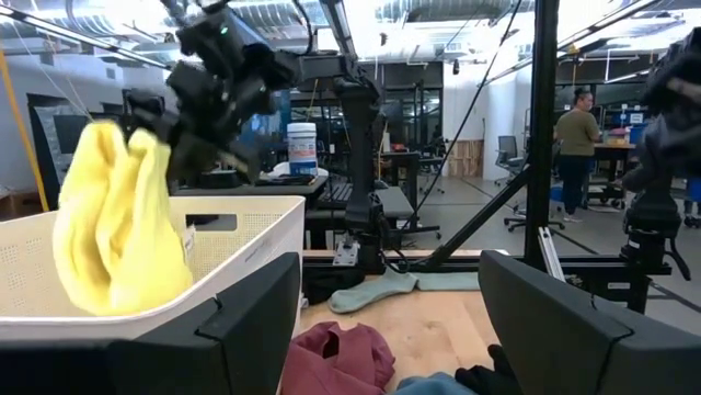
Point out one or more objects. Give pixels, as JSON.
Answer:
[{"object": "person", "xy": [575, 131]}]

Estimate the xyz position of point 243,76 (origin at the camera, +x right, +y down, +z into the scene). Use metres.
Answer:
(-0.143, -0.162, 0.460)

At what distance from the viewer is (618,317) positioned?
0.064 meters

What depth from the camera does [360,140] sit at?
0.740 metres

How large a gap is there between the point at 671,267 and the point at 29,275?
45.93 inches

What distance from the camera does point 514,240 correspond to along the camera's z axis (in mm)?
3824

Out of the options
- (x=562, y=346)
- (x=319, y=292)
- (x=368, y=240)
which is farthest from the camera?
(x=368, y=240)

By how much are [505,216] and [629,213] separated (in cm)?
415.0

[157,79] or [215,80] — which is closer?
[215,80]

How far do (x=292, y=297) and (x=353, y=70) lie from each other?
624 mm

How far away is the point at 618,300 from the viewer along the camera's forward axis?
0.755 m

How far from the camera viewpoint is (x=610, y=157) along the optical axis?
16.234 feet

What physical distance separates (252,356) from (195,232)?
1.667ft

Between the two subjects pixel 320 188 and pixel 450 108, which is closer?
pixel 320 188

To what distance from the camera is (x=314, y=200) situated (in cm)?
119.3

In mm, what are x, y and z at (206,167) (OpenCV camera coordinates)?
(-178, -41, 427)

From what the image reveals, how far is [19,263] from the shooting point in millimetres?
382

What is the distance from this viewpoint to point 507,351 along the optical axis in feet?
0.298
